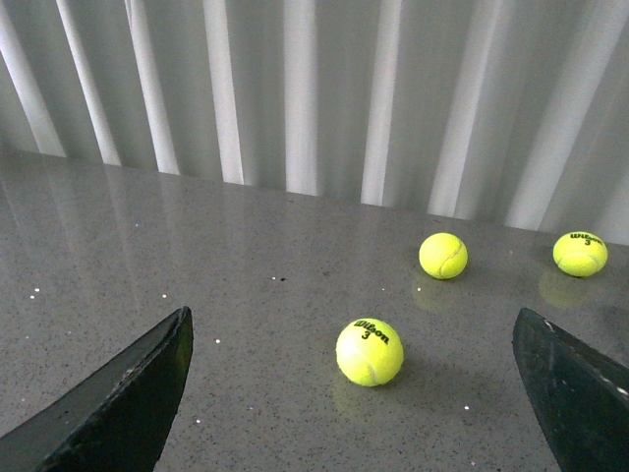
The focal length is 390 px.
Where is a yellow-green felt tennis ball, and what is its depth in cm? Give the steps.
Pixel: (369, 351)
Edges: (335, 352), (403, 352)
Size in pixels = 403 − 335 = 68 px
Physical size ≈ 6.7 cm
Depth = focal length × physical size ÷ size in pixels = 390 × 6.7 ÷ 68 = 38.4 cm
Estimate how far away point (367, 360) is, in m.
0.37
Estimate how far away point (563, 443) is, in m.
0.08
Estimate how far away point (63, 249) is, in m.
0.59
